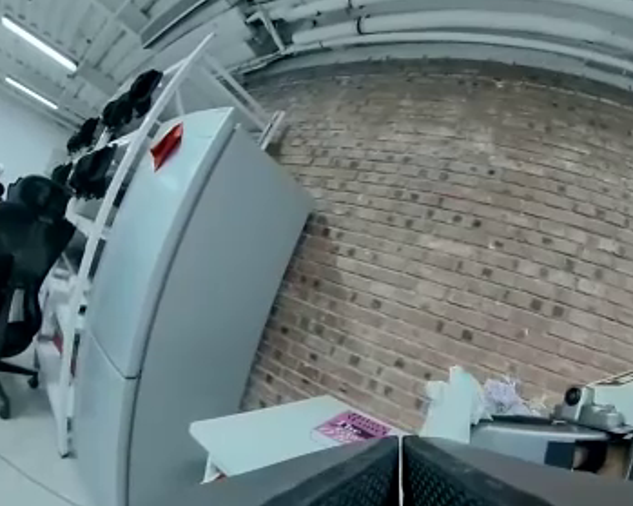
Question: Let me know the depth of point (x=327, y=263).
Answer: Roughly 49.1 inches.

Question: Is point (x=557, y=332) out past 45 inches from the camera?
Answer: No.

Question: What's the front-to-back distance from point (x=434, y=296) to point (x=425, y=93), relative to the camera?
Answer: Roughly 15.1 inches.

